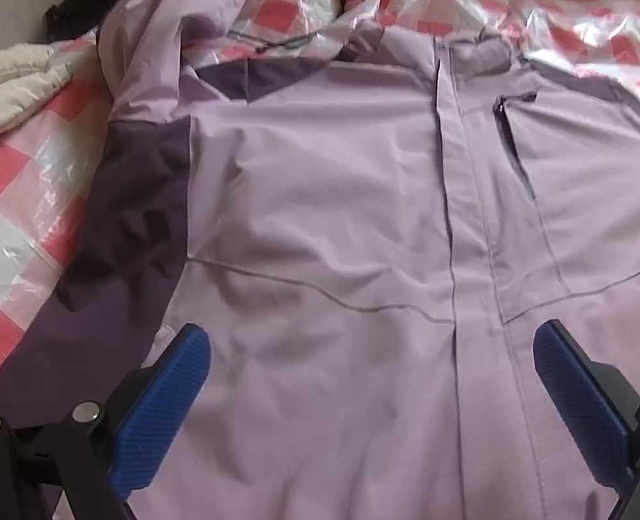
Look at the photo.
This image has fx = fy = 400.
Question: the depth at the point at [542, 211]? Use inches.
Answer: Estimated at 10.2 inches.

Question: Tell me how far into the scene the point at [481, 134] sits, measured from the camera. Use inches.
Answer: It's about 13.1 inches away.

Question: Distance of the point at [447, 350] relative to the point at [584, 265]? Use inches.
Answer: roughly 4.3 inches

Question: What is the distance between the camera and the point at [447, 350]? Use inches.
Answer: Depth: 7.5 inches.

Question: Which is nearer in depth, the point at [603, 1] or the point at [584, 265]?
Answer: The point at [584, 265] is nearer.

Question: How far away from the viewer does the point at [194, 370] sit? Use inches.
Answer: That's 4.2 inches.

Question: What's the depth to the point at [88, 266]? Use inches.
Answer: It's roughly 9.3 inches from the lens.

